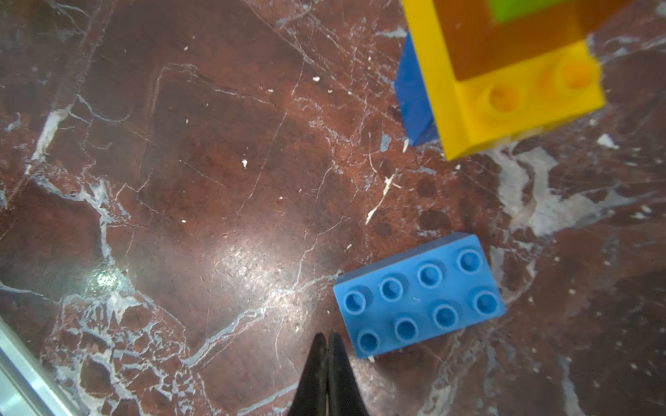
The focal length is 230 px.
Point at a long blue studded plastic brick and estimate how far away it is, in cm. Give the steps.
Position in the image: (426, 292)
Edge pixels: (344, 320), (490, 270)
Size in pixels = sqrt((490 - 344)^2 + (320 - 270)^2) = 154 px
Physical size: about 6.3 cm
Distance from the camera = focal length * physical size / size in pixels = 230 * 6.3 / 154 = 9.4 cm
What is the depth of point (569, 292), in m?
0.107
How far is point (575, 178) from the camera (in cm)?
10.7
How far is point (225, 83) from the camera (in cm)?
13.6
